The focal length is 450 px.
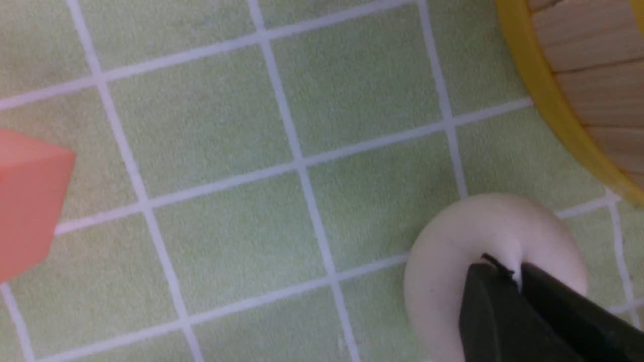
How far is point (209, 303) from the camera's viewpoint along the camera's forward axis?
0.487 feet

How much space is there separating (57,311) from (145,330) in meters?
0.027

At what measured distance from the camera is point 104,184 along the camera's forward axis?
5.50 inches

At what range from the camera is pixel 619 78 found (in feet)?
0.355

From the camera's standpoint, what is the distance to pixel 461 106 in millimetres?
146

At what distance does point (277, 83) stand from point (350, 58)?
24 millimetres

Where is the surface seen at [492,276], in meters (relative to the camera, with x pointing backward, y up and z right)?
(-0.107, -0.021, 0.039)

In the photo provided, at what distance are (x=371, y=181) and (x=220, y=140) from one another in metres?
0.049

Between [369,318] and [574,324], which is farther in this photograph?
[369,318]

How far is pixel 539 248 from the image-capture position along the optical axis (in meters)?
0.122

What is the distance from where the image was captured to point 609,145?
0.132m

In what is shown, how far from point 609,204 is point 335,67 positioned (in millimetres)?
104

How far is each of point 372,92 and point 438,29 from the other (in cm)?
2.8

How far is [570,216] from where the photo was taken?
155 mm

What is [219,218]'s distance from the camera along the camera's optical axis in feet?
0.474

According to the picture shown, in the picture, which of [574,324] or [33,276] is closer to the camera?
[574,324]

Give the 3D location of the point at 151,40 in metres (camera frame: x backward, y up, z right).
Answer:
(-0.135, 0.043, -0.051)

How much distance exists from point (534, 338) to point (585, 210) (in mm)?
87

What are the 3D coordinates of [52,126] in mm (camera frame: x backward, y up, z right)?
(-136, 18, -81)

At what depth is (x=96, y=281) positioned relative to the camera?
0.144 metres
